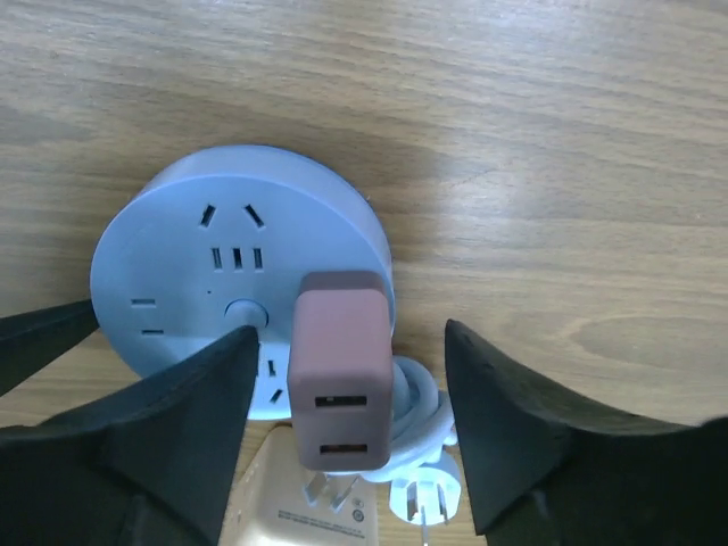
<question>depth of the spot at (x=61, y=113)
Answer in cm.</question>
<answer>14.0</answer>
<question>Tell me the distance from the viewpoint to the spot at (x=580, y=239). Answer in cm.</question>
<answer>17.2</answer>
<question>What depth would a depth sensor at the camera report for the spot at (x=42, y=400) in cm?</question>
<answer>20.4</answer>
